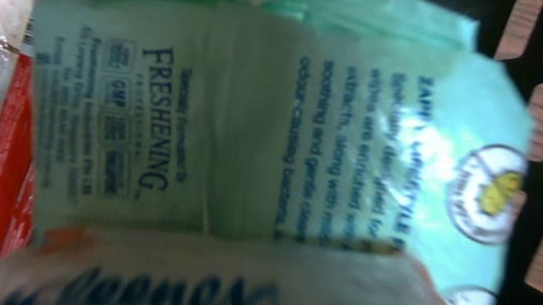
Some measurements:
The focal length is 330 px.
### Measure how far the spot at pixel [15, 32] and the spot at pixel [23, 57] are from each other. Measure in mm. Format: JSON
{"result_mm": 19}

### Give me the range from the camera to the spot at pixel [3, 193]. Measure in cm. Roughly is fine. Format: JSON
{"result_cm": 11}

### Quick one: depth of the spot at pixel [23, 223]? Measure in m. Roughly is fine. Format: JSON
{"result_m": 0.11}

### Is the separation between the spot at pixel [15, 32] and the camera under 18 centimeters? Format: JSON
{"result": true}

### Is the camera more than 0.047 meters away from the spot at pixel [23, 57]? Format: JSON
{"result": true}

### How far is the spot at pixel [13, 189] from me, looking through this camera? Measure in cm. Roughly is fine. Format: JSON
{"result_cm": 11}

